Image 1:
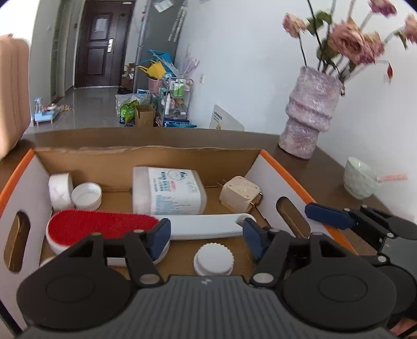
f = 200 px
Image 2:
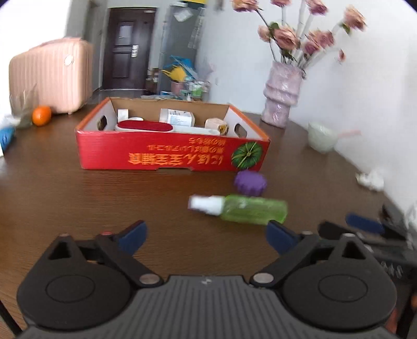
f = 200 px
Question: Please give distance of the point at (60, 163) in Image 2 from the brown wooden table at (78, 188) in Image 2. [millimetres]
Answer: Straight line: 94 millimeters.

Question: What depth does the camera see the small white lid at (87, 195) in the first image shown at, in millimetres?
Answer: It's roughly 202 millimeters from the lens.

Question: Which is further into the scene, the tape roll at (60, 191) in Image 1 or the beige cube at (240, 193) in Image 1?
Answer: It's the beige cube.

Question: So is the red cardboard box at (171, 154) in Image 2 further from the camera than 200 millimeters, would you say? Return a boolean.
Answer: true

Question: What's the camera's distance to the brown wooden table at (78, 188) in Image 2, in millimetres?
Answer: Close to 243 millimeters.

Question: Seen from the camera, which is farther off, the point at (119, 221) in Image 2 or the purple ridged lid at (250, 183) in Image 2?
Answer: Looks like the purple ridged lid at (250, 183) in Image 2.

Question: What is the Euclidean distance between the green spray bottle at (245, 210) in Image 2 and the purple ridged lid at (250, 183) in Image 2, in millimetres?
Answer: Straight line: 75 millimeters.

